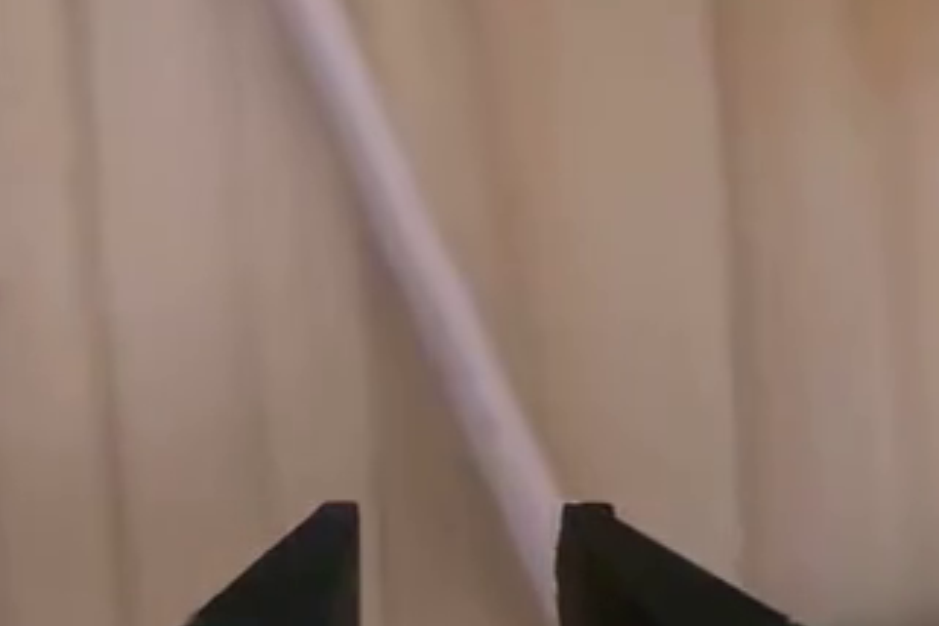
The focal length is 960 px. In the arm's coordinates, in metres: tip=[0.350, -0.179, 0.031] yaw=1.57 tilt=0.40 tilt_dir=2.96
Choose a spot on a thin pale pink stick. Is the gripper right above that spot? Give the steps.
Thin pale pink stick: at (507, 449)
Where the gripper would land: (431, 510)
Error right in the image ≈ 0.011 m
Error up in the image ≈ 0.009 m
Image right, in the arm's axes = (cos(yaw), sin(yaw)) = (cos(1.57), sin(1.57)) = (0.001, 1.000)
Image up, in the arm's axes = (-sin(yaw), cos(yaw)) = (-1.000, 0.001)
Move = error right · image right + error up · image up = 0.011 · (0.001, 1.000) + 0.009 · (-1.000, 0.001) = (-0.009, 0.011) m
Goal = tip + move = (0.350, -0.179) + (-0.009, 0.011) = (0.341, -0.168) m
Distance to move = √((-0.009)² + 0.011²) = 0.014 m
Lined up (within 0.02 m)? 0.014 < 0.02, so yes
